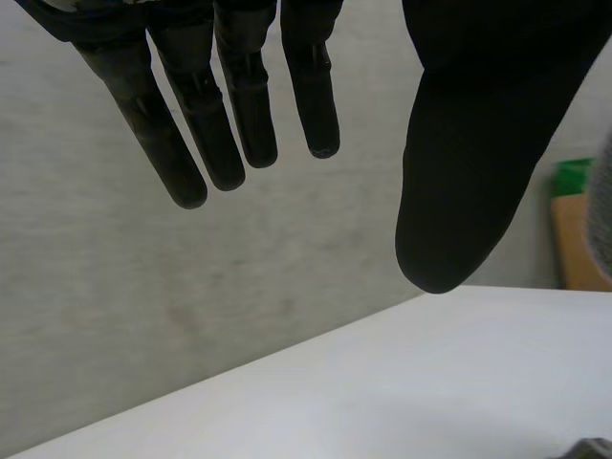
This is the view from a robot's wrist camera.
Input: Which would the camera see as farther away: point (x=182, y=300) or point (x=284, y=320)?
[A] point (x=284, y=320)
[B] point (x=182, y=300)
Output: A
Input: Judge whether point (x=379, y=441) lies more than 10 inches away from the camera.
[A] No
[B] Yes
Output: B
Input: What's the range from the camera to point (x=121, y=127)?
[A] 45 inches
[B] 22 inches
Output: B
